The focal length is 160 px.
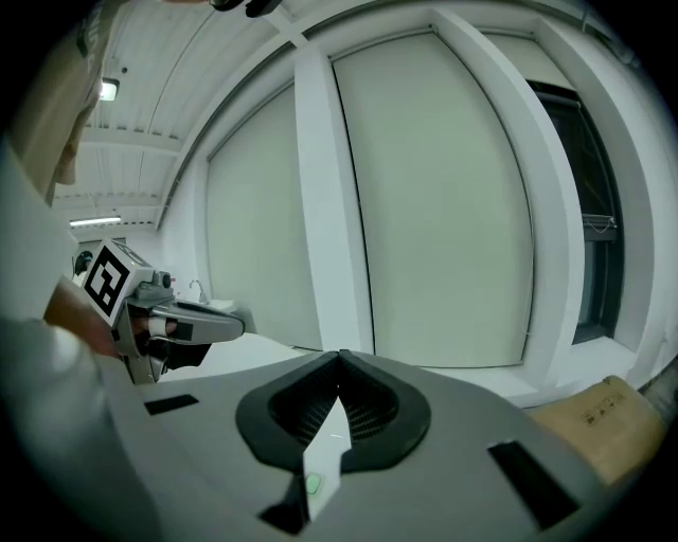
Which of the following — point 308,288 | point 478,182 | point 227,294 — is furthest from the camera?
point 227,294

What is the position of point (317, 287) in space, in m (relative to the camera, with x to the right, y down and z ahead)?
(-0.101, 0.071, 0.719)

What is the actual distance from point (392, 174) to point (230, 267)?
60.91 inches

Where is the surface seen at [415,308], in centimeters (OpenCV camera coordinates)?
(35.3, 17.0, 69.0)

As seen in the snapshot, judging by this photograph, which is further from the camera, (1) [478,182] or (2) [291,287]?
(2) [291,287]

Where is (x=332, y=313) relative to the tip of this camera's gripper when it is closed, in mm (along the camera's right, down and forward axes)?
(-26, 136, 596)

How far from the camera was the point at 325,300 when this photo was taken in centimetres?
70.9

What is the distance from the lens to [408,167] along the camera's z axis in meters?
0.61

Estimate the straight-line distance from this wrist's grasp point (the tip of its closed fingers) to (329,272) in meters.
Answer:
0.58

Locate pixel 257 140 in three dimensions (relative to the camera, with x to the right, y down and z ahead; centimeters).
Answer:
(-68.6, -110.9, 103.8)

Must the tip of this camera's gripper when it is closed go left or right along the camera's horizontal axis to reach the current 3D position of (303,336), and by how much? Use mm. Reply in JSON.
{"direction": "left", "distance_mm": 237}

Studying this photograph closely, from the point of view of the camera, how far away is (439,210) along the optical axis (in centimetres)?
59.1

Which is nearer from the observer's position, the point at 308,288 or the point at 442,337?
the point at 442,337

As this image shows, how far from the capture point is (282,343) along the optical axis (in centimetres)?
115.0

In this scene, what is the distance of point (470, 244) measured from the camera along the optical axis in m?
0.55

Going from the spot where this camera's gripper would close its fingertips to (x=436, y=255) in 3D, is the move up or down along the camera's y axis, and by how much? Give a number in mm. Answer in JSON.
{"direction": "up", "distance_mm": 122}

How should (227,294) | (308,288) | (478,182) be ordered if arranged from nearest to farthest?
(478,182) → (308,288) → (227,294)

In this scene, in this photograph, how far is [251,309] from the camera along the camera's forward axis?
4.214ft

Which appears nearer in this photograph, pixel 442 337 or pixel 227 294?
pixel 442 337

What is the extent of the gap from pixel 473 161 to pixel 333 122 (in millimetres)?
662

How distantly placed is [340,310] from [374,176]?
648 millimetres

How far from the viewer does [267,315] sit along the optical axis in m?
1.19

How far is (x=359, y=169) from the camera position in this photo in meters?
0.72

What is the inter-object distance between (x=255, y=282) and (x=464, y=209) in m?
1.41

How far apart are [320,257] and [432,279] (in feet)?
1.65

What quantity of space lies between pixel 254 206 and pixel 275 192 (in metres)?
0.25

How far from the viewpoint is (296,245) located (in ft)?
3.17
